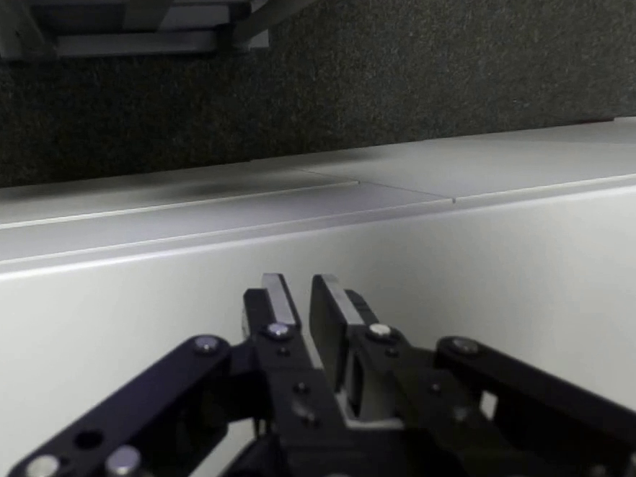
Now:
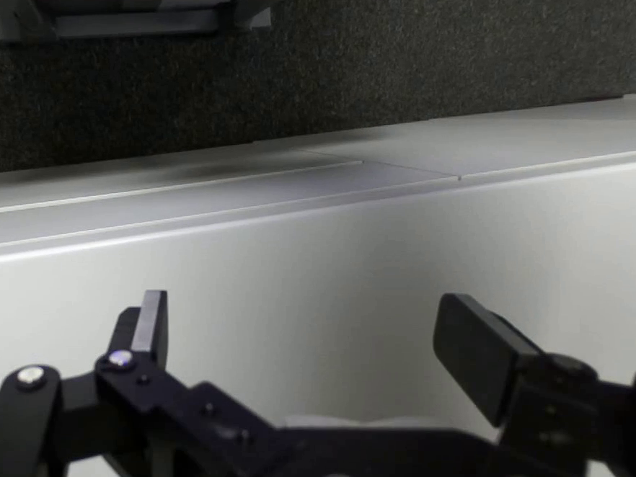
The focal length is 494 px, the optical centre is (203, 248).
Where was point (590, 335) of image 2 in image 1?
[584, 357]
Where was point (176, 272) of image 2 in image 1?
[174, 292]
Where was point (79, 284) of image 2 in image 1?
[78, 303]
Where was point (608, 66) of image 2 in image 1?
[598, 90]
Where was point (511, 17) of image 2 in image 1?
[503, 41]
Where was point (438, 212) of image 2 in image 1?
[433, 234]
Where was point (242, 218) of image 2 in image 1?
[240, 239]
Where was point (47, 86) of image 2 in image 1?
[47, 104]
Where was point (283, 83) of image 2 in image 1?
[280, 102]
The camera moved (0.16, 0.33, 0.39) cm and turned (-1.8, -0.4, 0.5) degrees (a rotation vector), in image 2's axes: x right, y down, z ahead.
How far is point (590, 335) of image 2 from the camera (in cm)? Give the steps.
Match in image 1: (584, 357)
Lens distortion: small
Without the rotation = (584, 357) rotated by (1.8, 0.4, -0.5) degrees = (588, 338)
Parallax in y = 338 − 335 = 3 px, too small to triangulate
Estimated depth ≈ 47.6 cm
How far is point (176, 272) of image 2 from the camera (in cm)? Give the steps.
Match in image 1: (174, 292)
Lens distortion: small
Without the rotation = (174, 292) rotated by (1.8, 0.4, -0.5) degrees = (178, 277)
Parallax in y = 277 − 272 = 5 px, too small to triangulate
Estimated depth ≈ 38.1 cm
